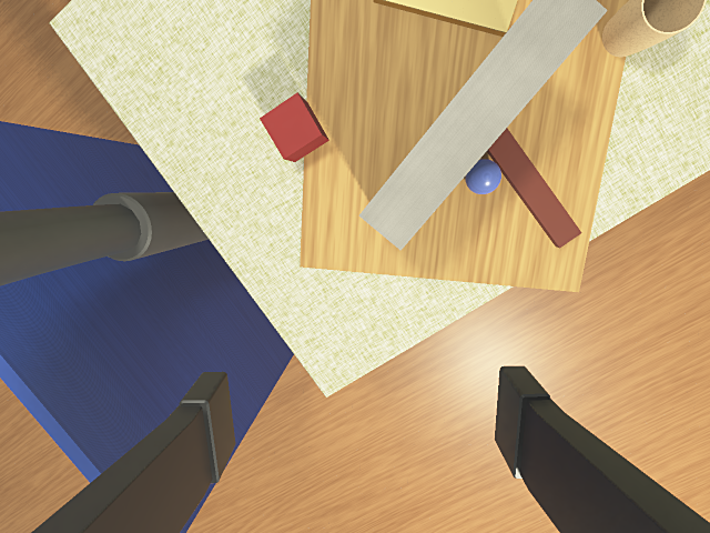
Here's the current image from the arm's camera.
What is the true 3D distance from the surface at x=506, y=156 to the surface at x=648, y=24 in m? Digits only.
0.160
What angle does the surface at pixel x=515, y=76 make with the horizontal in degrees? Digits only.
0
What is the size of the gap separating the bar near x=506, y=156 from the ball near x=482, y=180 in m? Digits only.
0.005
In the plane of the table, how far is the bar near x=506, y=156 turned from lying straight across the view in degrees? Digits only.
52
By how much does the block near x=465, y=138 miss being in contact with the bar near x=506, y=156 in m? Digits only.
0.006
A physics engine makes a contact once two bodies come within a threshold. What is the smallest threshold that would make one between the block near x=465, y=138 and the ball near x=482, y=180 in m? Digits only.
0.015
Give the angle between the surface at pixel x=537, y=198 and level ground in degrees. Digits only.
0
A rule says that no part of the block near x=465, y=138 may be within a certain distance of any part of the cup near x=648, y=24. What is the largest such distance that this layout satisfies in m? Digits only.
0.086
